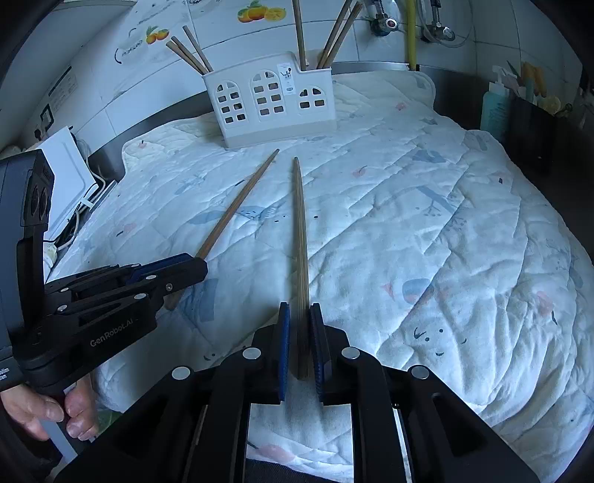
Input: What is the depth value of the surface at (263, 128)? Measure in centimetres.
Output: 32
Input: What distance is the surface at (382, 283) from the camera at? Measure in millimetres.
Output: 129
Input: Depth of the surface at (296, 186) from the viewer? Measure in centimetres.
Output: 22
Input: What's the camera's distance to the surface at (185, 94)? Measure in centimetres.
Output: 39
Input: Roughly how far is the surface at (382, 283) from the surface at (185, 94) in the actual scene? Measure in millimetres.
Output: 561
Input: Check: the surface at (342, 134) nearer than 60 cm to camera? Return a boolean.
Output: true
